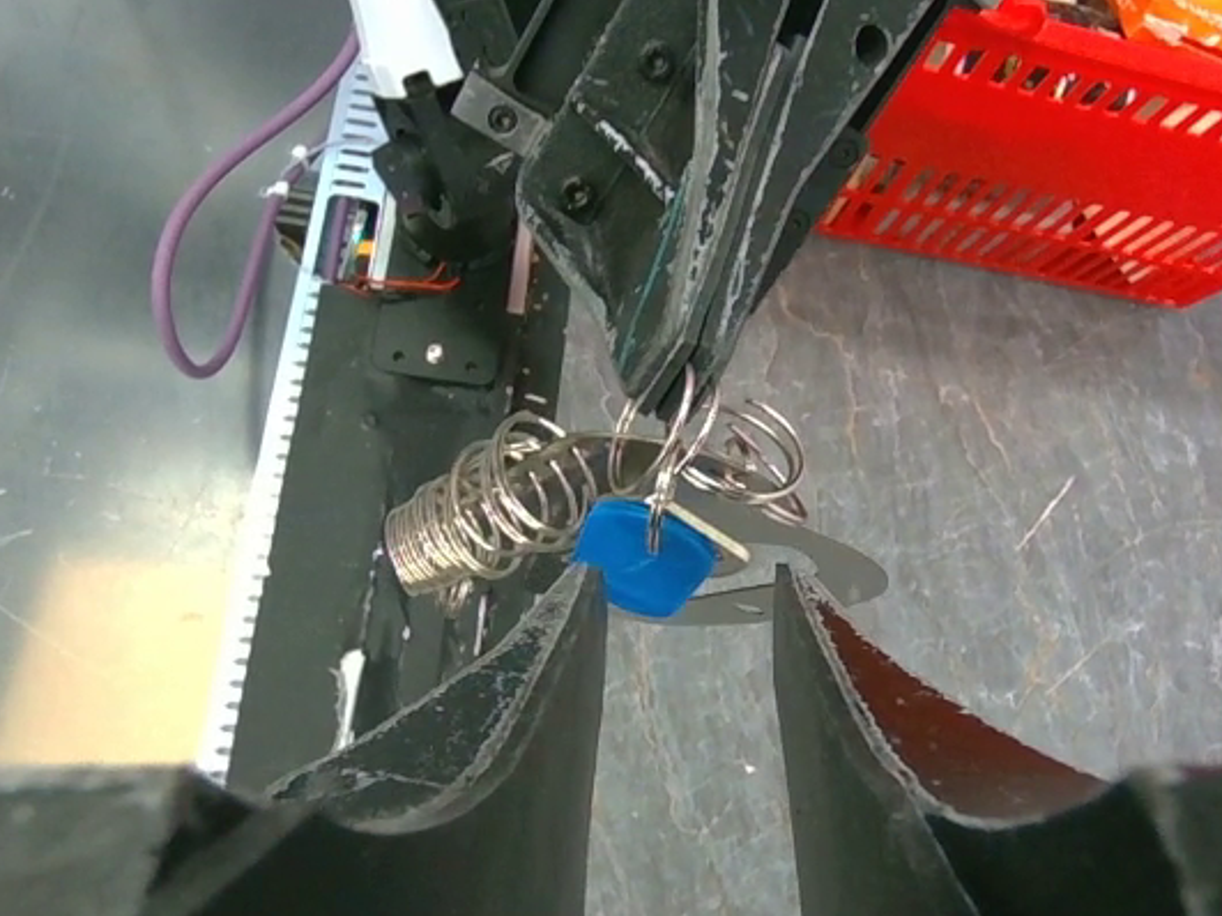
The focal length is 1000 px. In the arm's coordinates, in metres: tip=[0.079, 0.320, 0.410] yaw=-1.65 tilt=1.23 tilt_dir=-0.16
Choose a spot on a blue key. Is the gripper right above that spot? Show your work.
Blue key: at (627, 562)
Going straight down, the gripper lands at: (680, 595)
Gap right in the image ≈ -0.009 m
Gap up in the image ≈ 0.004 m
Image right, in the arm's axes = (cos(yaw), sin(yaw)) = (cos(-1.65), sin(-1.65)) = (-0.079, -0.997)
Image up, in the arm's axes = (-sin(yaw), cos(yaw)) = (0.997, -0.079)
Move = gap right * image right + gap up * image up = -0.009 * (-0.079, -0.997) + 0.004 * (0.997, -0.079) = (0.005, 0.009) m
New position = tip + move = (0.079, 0.320) + (0.005, 0.009) = (0.084, 0.329) m
Length of the move = sqrt(0.005^2 + 0.009^2) = 0.010 m
Lined up (within 0.02 m)? 0.010 < 0.02, so yes
